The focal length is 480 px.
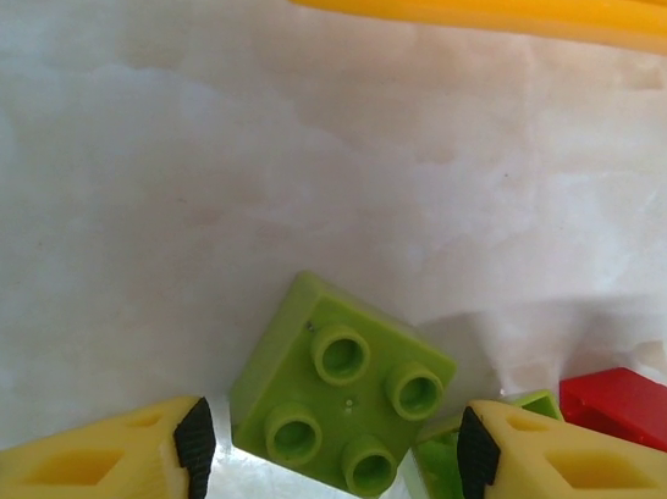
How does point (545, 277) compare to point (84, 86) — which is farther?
point (545, 277)

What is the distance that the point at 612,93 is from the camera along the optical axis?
111mm

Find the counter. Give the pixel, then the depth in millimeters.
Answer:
(131, 195), 90 millimeters

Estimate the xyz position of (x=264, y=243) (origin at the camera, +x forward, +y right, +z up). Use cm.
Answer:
(9.8, -1.4, 0.1)

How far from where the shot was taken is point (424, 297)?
0.108 m

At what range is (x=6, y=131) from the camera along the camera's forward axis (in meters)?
0.084

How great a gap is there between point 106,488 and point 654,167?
0.433ft

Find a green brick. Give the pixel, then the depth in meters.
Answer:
(340, 397), 0.089 meters

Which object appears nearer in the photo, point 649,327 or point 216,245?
point 216,245

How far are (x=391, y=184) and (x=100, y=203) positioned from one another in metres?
0.058

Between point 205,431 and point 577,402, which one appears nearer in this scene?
point 205,431

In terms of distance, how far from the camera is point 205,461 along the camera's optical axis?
0.090m

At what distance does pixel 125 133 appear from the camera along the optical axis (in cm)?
8.8

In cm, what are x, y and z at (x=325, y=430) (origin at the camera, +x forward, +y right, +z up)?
(8.9, -0.1, -3.3)

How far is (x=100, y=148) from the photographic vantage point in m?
0.088

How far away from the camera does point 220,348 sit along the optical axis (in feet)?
0.325

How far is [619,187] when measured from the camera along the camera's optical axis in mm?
116

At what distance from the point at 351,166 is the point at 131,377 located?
6.2 cm

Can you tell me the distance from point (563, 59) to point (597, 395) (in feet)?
0.258
